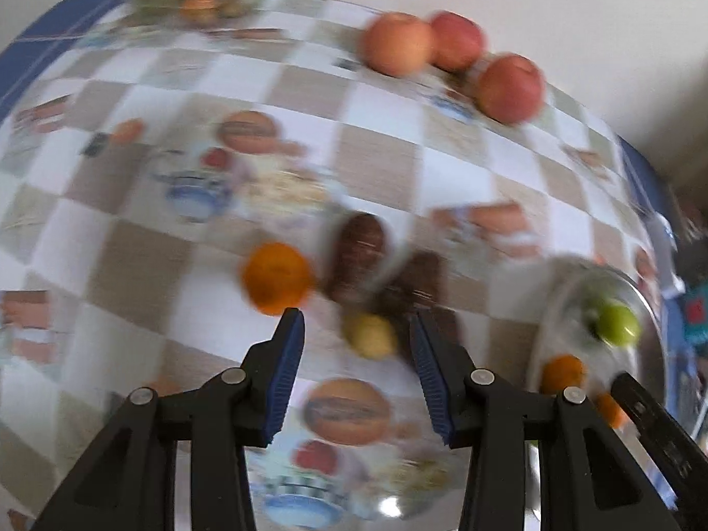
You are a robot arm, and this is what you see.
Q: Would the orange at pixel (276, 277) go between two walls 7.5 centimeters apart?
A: Yes.
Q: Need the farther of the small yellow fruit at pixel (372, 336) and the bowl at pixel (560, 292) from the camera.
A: The more distant is the bowl.
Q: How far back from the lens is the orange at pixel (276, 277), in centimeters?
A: I'd estimate 15.1 centimeters.
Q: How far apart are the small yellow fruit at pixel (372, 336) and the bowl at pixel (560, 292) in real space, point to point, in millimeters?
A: Straight line: 139 millimeters.
